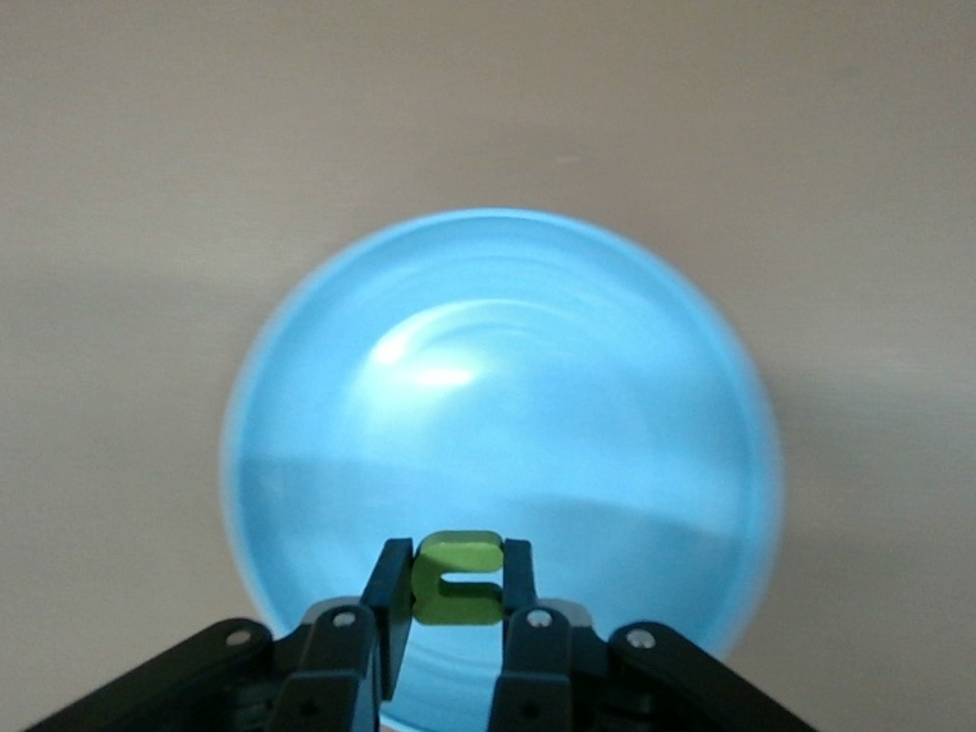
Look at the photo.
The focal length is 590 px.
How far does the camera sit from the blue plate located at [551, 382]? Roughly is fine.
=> Approximately 23 cm.
